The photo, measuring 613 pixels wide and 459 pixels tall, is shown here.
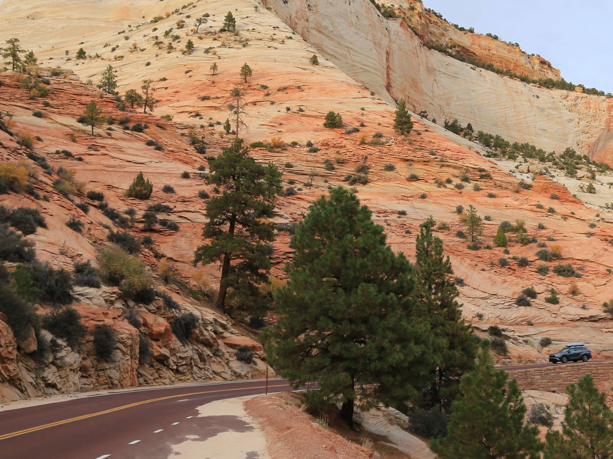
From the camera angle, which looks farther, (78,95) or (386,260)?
(78,95)

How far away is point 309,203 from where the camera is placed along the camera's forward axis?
139 ft

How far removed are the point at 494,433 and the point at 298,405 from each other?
6723 millimetres

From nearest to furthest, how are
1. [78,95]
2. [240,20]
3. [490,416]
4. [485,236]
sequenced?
[490,416], [485,236], [78,95], [240,20]

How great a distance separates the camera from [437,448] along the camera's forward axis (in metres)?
12.9

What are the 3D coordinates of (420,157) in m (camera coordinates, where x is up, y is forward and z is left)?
(7.40, 50.47, -11.75)

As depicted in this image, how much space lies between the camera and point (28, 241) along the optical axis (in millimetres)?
24482

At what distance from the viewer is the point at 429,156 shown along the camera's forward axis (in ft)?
166

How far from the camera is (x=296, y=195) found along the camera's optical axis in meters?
43.6

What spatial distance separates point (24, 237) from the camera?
25.2 metres

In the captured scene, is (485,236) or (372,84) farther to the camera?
(372,84)

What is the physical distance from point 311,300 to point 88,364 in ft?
34.4

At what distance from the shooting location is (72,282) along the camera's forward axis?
23.1m

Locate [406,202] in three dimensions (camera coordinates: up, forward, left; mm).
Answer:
(2397, 43977, -8917)

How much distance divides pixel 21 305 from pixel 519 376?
844 inches

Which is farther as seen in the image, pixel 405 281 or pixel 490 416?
pixel 405 281

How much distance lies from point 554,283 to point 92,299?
30.2 m

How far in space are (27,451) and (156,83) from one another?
59531mm

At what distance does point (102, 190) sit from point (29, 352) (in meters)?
22.5

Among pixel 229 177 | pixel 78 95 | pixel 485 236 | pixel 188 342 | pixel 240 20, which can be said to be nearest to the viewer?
pixel 188 342

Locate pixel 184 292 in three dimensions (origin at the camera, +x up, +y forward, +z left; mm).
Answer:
(-3706, 31346, 6956)

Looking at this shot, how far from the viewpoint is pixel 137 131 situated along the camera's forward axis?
47.4 metres

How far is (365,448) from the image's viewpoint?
1201 centimetres
